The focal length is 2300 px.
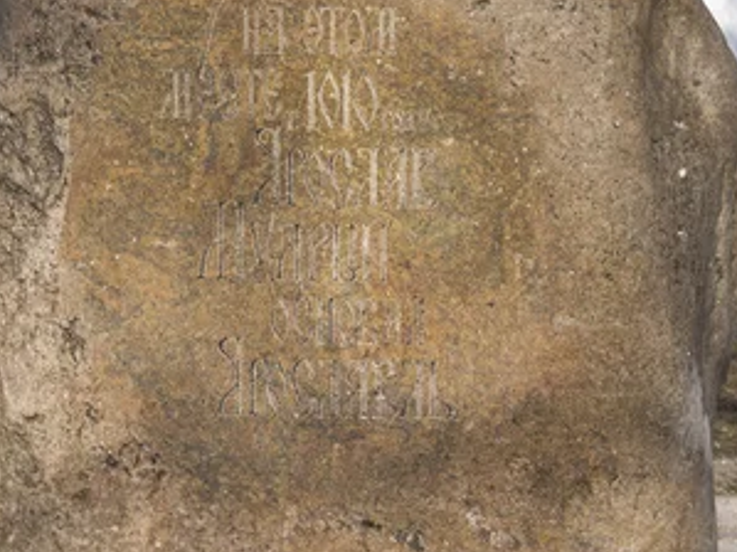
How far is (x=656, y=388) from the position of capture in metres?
5.77

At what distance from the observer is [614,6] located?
230 inches

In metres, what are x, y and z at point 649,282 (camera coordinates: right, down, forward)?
(0.71, 0.02, 5.79)

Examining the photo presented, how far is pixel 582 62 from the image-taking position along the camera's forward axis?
19.0ft

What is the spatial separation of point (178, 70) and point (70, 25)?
291mm

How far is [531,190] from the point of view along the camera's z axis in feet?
18.9

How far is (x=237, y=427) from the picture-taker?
5709 mm

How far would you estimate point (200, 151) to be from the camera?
5.73m

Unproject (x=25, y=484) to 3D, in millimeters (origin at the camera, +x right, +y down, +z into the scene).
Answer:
(-851, 517, 5721)

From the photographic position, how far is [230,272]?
226 inches

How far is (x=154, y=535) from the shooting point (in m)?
5.70

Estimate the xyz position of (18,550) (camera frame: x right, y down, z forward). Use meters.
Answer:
(-0.87, 0.68, 5.73)

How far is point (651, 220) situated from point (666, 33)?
0.60 meters

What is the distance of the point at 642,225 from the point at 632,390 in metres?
0.41

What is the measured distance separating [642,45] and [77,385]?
1.68 meters

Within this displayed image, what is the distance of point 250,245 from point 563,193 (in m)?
0.79

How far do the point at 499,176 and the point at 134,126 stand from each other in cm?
92

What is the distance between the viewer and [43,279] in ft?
18.7
